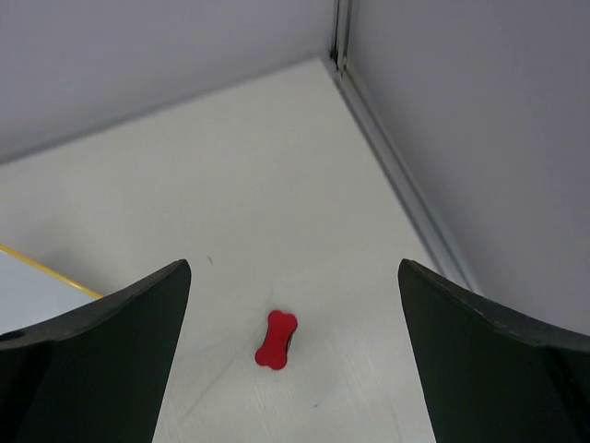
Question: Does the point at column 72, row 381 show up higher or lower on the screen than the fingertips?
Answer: Lower.

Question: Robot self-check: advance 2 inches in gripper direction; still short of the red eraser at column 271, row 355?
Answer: Yep.

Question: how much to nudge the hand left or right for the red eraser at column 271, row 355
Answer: 3.0 centimeters left.

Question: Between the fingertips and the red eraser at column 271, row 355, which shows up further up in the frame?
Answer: The fingertips.

